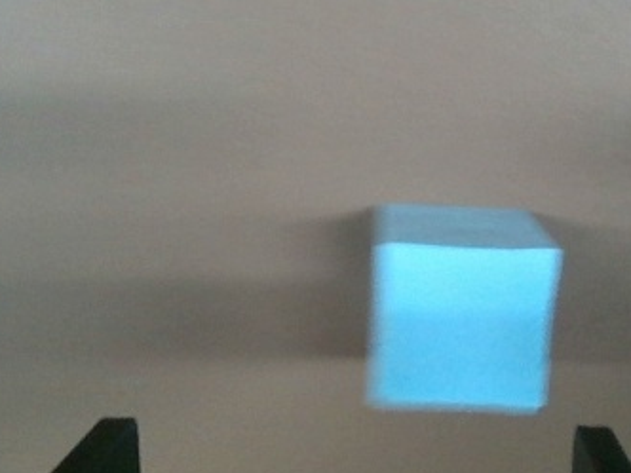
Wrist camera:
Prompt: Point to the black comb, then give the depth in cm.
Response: Not in the image

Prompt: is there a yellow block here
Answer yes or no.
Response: No

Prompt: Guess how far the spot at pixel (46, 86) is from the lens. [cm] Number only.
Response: 30.4

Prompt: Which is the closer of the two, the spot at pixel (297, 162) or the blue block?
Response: blue block

